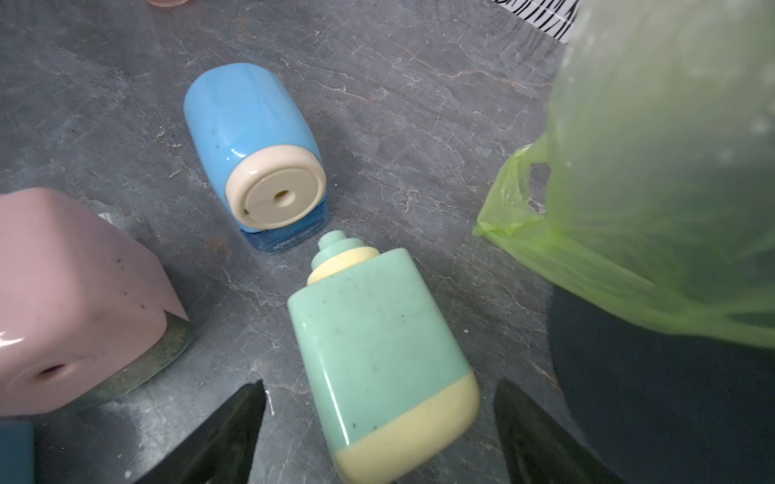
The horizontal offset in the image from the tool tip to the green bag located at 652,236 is 7cm to the right.
